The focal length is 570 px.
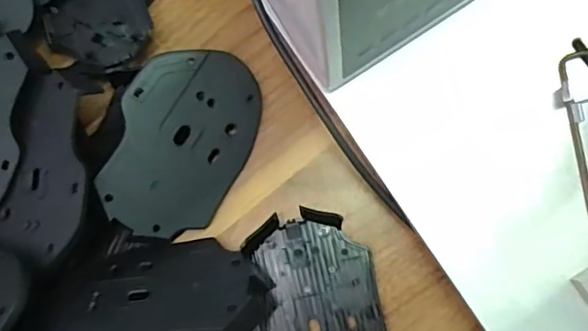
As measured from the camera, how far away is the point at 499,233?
296 millimetres

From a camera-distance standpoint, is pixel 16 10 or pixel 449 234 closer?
pixel 449 234

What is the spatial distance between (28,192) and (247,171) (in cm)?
12.4

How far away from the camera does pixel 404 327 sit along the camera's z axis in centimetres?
31.3

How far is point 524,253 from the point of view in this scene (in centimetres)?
29.3

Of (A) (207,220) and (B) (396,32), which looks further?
(A) (207,220)

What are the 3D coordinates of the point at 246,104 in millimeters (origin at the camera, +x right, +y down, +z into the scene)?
(-28, -35, 330)

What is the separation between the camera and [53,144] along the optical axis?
30.9 cm

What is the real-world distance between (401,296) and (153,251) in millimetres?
144

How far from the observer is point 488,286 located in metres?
0.291

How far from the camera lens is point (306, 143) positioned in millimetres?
336

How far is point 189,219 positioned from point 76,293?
2.88 inches

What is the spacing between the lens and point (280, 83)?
0.338 meters

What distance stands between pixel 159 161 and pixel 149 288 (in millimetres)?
71

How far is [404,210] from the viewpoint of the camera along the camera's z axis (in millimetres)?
299

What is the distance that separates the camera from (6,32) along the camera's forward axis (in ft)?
1.038

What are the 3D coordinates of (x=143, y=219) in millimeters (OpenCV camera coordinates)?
(-85, 30, 315)

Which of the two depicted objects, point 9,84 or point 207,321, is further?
point 9,84

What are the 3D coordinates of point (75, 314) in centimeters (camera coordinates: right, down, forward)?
(-11.5, 7.8, 29.1)

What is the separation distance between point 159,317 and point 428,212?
149 millimetres

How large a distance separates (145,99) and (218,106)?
41 millimetres
